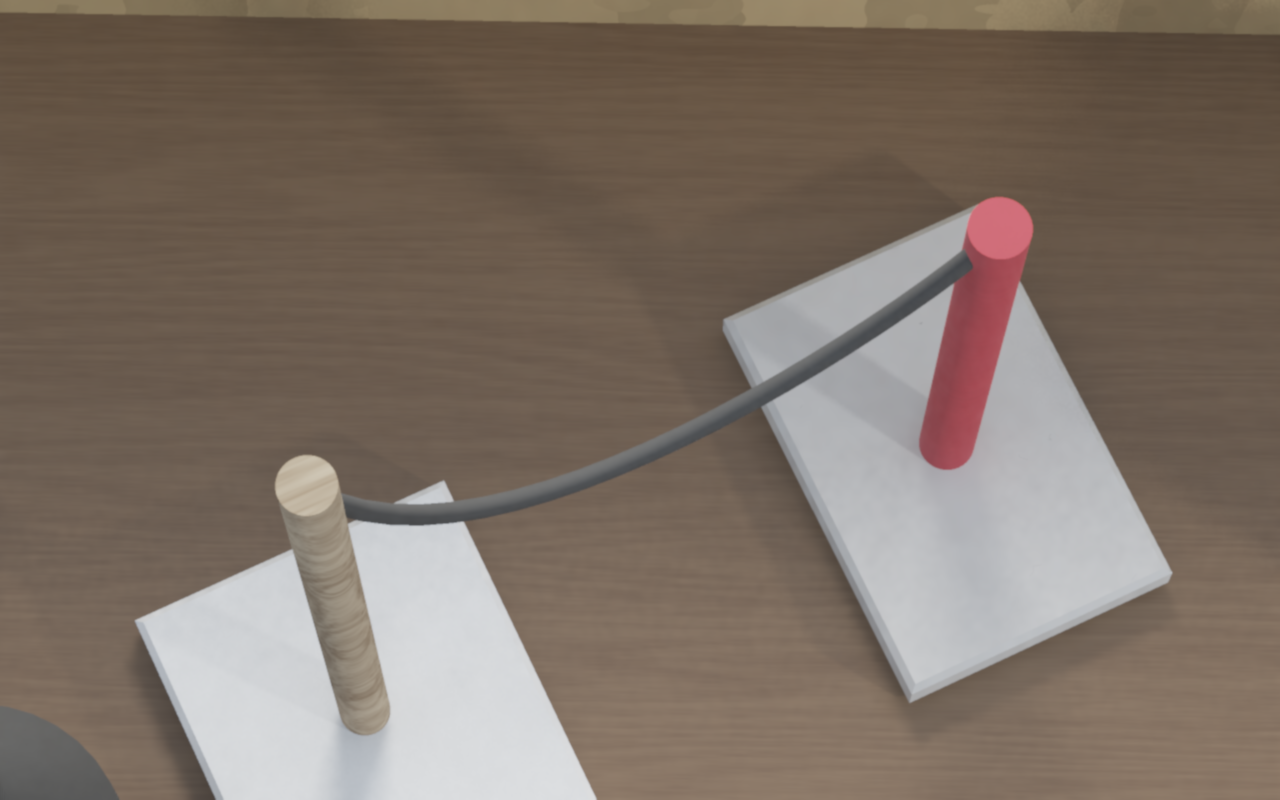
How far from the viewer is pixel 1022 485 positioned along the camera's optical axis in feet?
4.280

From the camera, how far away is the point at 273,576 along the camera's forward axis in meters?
1.296

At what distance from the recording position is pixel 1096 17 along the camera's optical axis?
134.9cm

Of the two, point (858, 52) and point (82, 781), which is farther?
point (858, 52)

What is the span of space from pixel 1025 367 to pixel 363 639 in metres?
0.238

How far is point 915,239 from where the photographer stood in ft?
4.348

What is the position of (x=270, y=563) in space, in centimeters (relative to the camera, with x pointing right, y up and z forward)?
(-10.6, -4.7, 129.8)

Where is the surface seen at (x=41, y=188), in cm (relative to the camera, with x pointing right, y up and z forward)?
(-17.8, 6.3, 134.5)

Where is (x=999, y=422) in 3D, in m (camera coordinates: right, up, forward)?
(0.104, -0.007, 1.310)

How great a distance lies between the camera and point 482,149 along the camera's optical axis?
134.9cm

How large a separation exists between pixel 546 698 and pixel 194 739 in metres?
0.101

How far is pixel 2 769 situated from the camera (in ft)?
3.475

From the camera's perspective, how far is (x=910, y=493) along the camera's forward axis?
1.304 metres

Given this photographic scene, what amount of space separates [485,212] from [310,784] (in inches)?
7.19

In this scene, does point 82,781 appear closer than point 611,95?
Yes

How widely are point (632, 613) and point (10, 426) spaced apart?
0.191 m

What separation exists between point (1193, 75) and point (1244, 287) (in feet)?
0.223

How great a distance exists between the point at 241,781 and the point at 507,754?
7.6 cm

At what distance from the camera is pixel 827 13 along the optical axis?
1.349 meters

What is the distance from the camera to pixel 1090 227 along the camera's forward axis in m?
1.342
